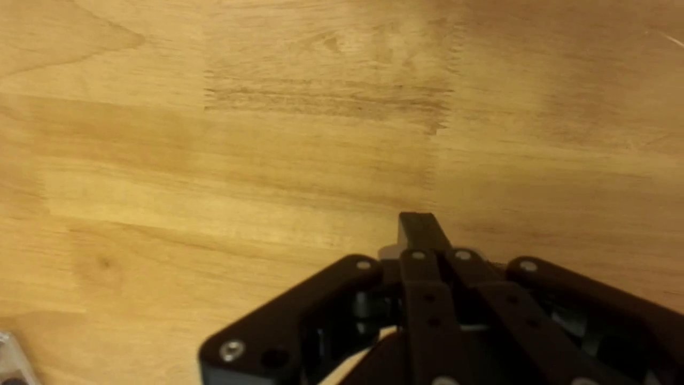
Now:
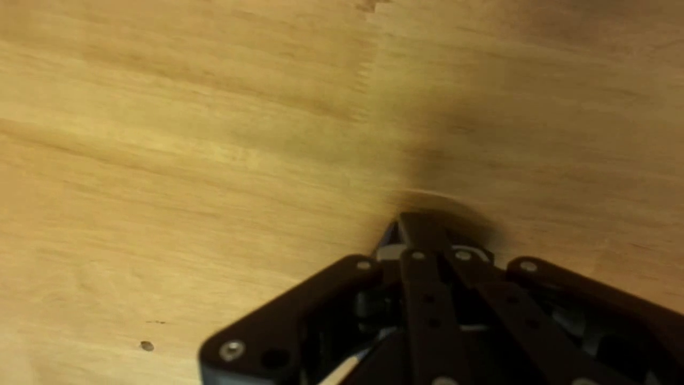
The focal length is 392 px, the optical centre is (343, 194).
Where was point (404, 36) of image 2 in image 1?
[459, 149]
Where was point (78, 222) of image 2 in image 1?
[205, 303]
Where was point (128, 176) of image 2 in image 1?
[248, 263]
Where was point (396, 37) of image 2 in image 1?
[453, 150]
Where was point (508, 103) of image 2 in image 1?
[542, 189]
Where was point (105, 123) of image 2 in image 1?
[234, 225]
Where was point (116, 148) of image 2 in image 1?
[241, 243]
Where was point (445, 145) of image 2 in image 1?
[497, 223]
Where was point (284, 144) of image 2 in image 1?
[371, 231]
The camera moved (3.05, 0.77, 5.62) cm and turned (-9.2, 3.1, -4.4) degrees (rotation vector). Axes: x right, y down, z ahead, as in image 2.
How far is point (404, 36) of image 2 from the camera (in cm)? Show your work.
In image 1: (459, 149)
Lens distortion: small
Corrected for the turn = (459, 149) rotated by (9.2, -3.1, 4.4) degrees = (445, 93)
Parallax in y = 93 - 36 = 57 px
Pixels from centre = 93 - 194 = -101 px
Depth = (focal length * move down - pixels from centre * move ahead) / parallax = (392 * 0.77 - (-101) * 5.62) / 57 = (301.84 - (-567.62)) / 57 = 869.46 / 57 = 15.3 cm
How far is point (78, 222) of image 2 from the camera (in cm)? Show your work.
In image 1: (205, 303)
Lens distortion: small
Corrected for the turn = (205, 303) rotated by (9.2, -3.1, 4.4) degrees = (180, 228)
Parallax in x = 180 - 78 = 102 px
Pixels from centre = 180 - 343 = -163 px
Depth = (focal length * move right - pixels from centre * move ahead) / parallax = (392 * 3.05 - (-163) * 5.62) / 102 = (1195.6 - (-916.06)) / 102 = 2111.66 / 102 = 20.7 cm
